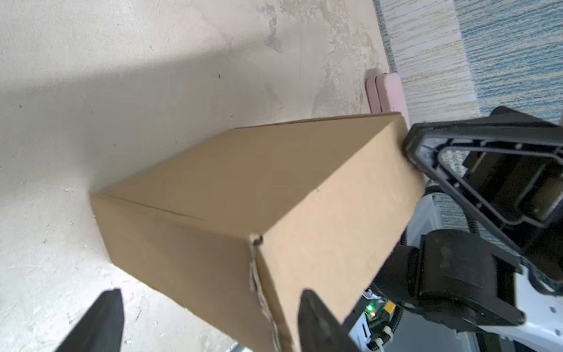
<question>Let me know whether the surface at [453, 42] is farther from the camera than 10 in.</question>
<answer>yep</answer>
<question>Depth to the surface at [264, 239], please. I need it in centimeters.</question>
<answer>11.1 cm</answer>
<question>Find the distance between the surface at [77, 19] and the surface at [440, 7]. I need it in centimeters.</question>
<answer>59.8 cm</answer>
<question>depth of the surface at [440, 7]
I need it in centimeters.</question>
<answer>59.0 cm</answer>
